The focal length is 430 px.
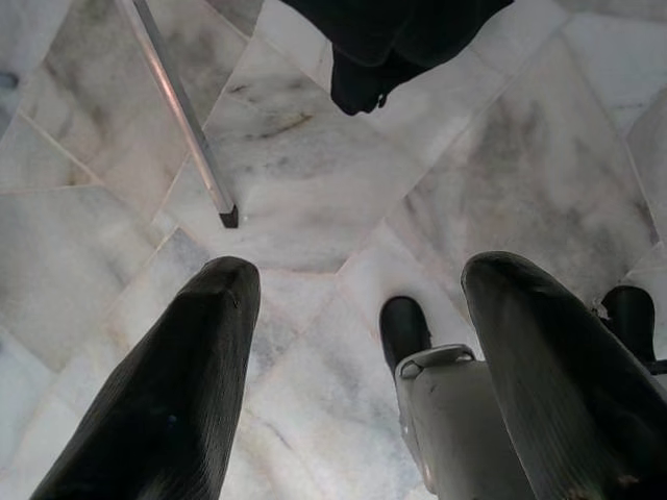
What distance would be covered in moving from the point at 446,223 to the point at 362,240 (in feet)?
0.426

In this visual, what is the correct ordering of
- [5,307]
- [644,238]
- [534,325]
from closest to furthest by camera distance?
1. [534,325]
2. [644,238]
3. [5,307]

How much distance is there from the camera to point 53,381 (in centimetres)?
70.9

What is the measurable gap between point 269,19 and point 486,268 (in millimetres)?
702

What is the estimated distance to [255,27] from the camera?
676 mm

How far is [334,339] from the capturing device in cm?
65.6

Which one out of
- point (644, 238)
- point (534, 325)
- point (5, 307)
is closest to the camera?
point (534, 325)

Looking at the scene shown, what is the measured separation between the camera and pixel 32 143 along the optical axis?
71.7cm

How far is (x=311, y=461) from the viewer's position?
66.0 centimetres

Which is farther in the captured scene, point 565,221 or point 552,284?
point 565,221

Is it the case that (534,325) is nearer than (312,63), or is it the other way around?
(534,325)

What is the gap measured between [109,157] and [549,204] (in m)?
0.700

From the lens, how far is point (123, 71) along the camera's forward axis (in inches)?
27.52

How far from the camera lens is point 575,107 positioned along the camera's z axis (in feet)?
2.058

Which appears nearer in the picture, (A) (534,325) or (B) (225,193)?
(A) (534,325)

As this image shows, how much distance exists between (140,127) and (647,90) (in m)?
0.781

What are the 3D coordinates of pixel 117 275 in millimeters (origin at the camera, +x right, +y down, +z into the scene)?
(-363, 44, 695)

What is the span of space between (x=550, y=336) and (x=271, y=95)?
0.672 metres

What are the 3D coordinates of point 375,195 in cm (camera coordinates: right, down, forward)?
(5.8, -8.2, 65.4)

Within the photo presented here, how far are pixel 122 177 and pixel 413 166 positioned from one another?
472 millimetres

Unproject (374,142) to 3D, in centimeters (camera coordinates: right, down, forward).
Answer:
(5.7, -16.4, 65.5)

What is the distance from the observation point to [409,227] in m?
0.648

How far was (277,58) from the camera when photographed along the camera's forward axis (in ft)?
2.202
